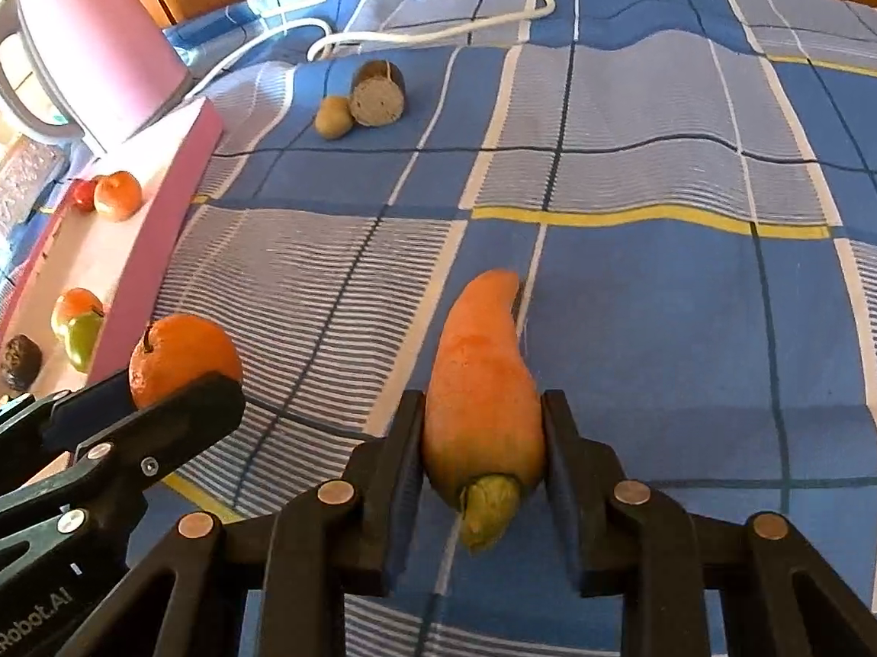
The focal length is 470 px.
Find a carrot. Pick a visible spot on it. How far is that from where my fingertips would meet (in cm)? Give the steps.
Where the fingertips would meet: pixel (484, 406), depth ≈ 12.9 cm
Carrot: pixel (485, 452), depth ≈ 9.3 cm
Forward = object depth − fingertip depth = 9.3 − 12.9 = -3.6 cm
Right of the fingertips ≈ 0.0 cm
Down from the fingertips ≈ 0.0 cm
Total distance = √(forward² + right² + down²) = √((-3.6)² + 0.0² + 0.0²) = 3.6 cm
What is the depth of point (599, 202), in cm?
19.6
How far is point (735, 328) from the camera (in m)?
0.15
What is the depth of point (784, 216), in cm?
16.8
